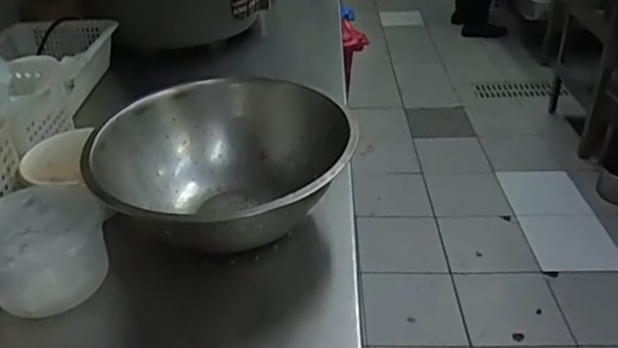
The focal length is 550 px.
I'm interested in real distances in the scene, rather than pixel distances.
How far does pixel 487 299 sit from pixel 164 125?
4.402 ft

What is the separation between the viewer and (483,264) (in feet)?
6.204

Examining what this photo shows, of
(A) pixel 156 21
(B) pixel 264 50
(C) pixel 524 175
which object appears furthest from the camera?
(C) pixel 524 175

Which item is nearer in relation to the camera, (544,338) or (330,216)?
(330,216)

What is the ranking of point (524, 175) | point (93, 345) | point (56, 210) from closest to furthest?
point (56, 210) → point (93, 345) → point (524, 175)

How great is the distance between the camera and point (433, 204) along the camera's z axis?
7.114 feet

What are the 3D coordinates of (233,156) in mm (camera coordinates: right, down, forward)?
(-112, -25, 810)

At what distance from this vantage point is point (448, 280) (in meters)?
1.824

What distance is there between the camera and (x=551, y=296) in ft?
5.773

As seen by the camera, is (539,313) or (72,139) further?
(539,313)

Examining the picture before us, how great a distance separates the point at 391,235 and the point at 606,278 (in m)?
0.711

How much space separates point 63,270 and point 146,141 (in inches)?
8.74

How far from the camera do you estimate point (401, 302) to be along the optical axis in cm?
172.4

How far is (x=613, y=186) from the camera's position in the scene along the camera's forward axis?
204.3cm

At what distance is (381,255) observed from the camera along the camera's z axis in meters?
1.875

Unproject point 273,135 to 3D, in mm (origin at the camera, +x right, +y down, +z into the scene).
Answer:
(-51, -56, 801)

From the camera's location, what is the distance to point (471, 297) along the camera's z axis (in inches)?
69.93

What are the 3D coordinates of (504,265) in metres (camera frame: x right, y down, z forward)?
(0.670, 0.314, 1.884)

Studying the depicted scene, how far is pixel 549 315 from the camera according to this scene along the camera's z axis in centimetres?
170.1

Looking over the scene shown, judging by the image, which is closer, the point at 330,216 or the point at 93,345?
the point at 93,345

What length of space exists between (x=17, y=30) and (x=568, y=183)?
6.323 feet

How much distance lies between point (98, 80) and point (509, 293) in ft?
4.575

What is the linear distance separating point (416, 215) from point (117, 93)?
1276 mm
